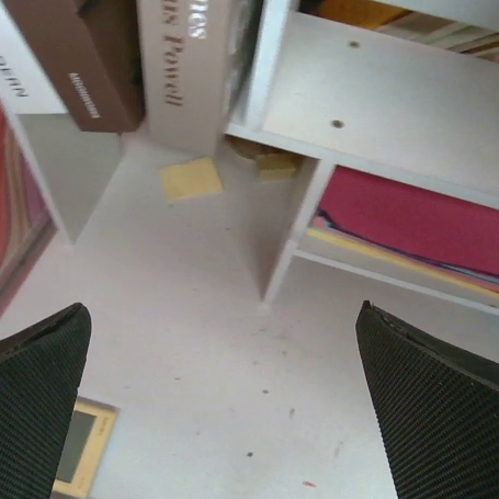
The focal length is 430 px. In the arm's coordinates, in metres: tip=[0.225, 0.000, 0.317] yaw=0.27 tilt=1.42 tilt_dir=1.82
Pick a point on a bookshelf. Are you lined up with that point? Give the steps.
Bookshelf: pixel (469, 128)
Where the gripper would land if it went straight down: (191, 445)
Gap right in the image ≈ 0.184 m
Gap up in the image ≈ 0.176 m
Image right, in the arm's axes = (cos(yaw), sin(yaw)) = (cos(0.27), sin(0.27)) = (0.964, 0.267)
Image up, in the arm's axes = (-sin(yaw), cos(yaw)) = (-0.267, 0.964)
Move = gap right · image right + gap up · image up = 0.184 · (0.964, 0.267) + 0.176 · (-0.267, 0.964) = (0.130, 0.219) m
Goal = tip + move = (0.225, 0.000) + (0.130, 0.219) = (0.355, 0.219) m
Distance to move = √(0.130² + 0.219²) = 0.255 m
Lined up (within 0.02 m)? 0.255 ≥ 0.02, so no
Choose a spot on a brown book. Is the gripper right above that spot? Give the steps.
Brown book: pixel (84, 41)
Where the gripper would land if it went straight down: (191, 445)
Gap right in the image ≈ -0.068 m
Gap up in the image ≈ 0.140 m
Image right, in the arm's axes = (cos(yaw), sin(yaw)) = (cos(0.27), sin(0.27)) = (0.964, 0.267)
Image up, in the arm's axes = (-sin(yaw), cos(yaw)) = (-0.267, 0.964)
Move = gap right · image right + gap up · image up = -0.068 · (0.964, 0.267) + 0.140 · (-0.267, 0.964) = (-0.103, 0.117) m
Goal = tip + move = (0.225, 0.000) + (-0.103, 0.117) = (0.122, 0.117) m
Distance to move = √((-0.103)² + 0.117²) = 0.156 m
Lined up (within 0.02 m)? 0.156 ≥ 0.02, so no
